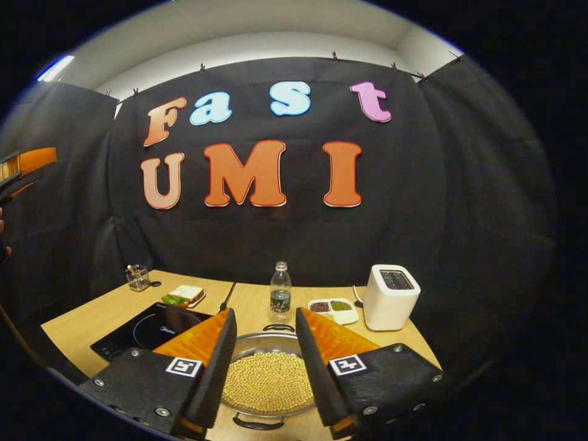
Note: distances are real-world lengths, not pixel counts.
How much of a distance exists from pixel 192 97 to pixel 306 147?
2.030 ft

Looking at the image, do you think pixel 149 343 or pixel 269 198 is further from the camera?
pixel 269 198

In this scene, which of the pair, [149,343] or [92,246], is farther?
[92,246]

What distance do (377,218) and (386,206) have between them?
0.235ft

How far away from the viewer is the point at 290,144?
73.4 cm

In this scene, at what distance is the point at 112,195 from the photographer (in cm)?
72.2

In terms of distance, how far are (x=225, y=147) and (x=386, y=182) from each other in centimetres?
66.3

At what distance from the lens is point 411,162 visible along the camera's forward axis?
0.730 meters

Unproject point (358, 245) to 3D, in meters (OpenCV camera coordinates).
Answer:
(0.261, 0.106, 0.782)

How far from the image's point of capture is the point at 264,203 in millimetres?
769

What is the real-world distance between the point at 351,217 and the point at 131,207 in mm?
1026

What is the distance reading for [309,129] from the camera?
2.373ft

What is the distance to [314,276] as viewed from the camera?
0.806 meters

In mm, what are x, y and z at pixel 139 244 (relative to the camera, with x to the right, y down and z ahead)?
(-785, 120, 806)

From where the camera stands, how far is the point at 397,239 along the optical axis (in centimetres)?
77.4

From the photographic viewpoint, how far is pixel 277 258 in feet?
2.628

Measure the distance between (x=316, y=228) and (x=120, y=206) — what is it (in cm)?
96.5

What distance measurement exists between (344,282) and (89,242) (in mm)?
1326

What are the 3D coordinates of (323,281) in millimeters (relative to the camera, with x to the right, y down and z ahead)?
(129, 284, 809)

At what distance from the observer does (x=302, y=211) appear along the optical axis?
2.533 ft

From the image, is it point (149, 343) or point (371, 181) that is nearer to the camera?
point (149, 343)
